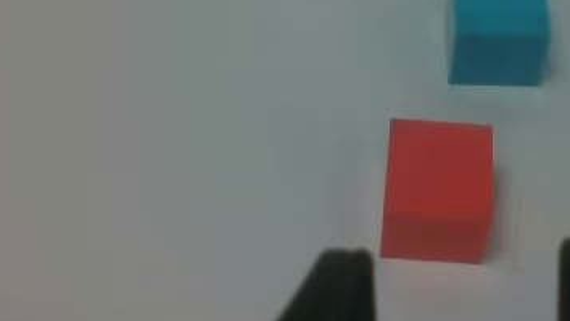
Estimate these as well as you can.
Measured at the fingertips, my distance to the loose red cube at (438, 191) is 10 in.
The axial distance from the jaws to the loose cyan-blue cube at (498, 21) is 11 in.
